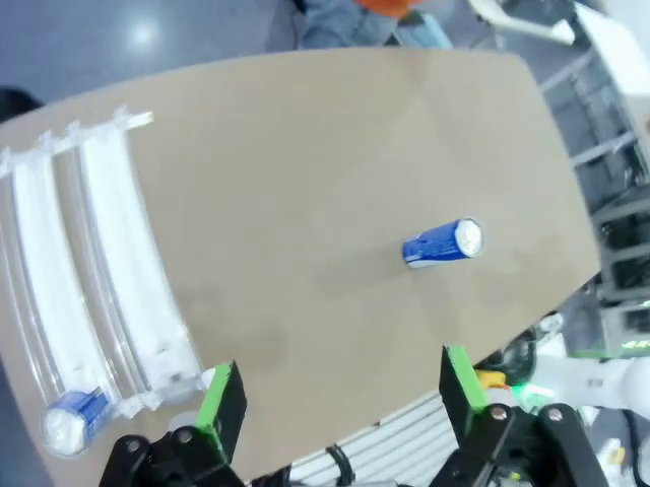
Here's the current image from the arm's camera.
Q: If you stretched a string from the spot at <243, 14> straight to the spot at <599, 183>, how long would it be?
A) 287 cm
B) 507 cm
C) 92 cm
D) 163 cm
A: A
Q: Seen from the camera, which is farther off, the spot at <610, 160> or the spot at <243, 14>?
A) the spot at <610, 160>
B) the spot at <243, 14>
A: A
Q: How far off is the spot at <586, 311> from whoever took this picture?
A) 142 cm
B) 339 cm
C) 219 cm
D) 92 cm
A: C
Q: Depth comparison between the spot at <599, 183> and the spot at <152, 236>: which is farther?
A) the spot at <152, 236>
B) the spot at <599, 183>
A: B
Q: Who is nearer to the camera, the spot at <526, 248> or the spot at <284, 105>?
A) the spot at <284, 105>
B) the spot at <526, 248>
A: A
